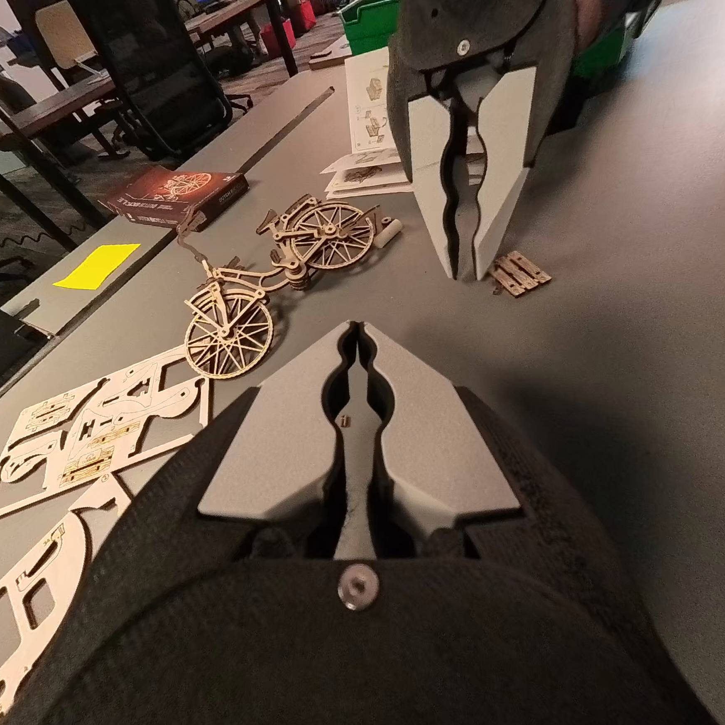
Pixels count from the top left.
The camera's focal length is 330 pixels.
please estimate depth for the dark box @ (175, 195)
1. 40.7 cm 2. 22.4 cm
1.
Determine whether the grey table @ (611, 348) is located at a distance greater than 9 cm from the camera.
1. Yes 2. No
1.
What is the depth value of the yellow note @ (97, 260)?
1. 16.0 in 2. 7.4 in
1.
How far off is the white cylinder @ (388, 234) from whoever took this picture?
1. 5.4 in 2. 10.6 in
2.
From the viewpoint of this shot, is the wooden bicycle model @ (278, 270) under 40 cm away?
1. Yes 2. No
1.
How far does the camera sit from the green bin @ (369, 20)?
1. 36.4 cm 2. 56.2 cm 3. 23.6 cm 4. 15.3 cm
1.
